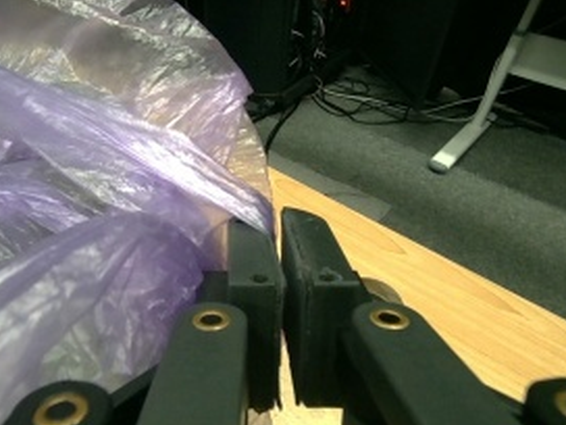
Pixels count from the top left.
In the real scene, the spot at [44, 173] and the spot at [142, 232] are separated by 46 mm, point to point.
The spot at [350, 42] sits 2024 mm from the camera.
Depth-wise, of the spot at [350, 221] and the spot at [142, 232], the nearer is the spot at [142, 232].
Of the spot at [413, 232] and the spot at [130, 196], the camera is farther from the spot at [413, 232].
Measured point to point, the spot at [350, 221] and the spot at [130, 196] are 310 mm apart.
